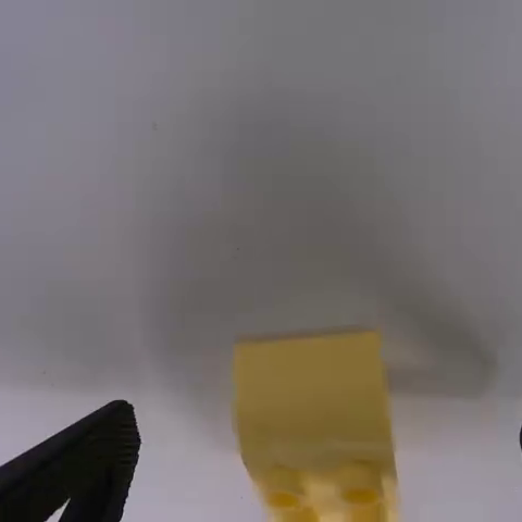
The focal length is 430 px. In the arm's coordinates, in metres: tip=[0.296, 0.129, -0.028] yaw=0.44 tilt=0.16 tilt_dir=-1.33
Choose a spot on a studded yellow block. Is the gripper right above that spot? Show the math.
Studded yellow block: pixel (315, 402)
Going straight down, the gripper lands at: (328, 422)
Gap right in the image ≈ -0.003 m
Gap up in the image ≈ 0.010 m
Image right, in the arm's axes = (cos(yaw), sin(yaw)) = (cos(0.44), sin(0.44)) = (0.905, 0.426)
Image up, in the arm's axes = (-sin(yaw), cos(yaw)) = (-0.426, 0.905)
Move = gap right * image right + gap up * image up = -0.003 * (0.905, 0.426) + 0.010 * (-0.426, 0.905) = (-0.007, 0.008) m
Target = tip + move = (0.296, 0.129) + (-0.007, 0.008) = (0.289, 0.137) m
Length of the move = sqrt((-0.007)^2 + 0.008^2) = 0.011 m
Lined up (within 0.02 m)? 0.011 < 0.02, so yes
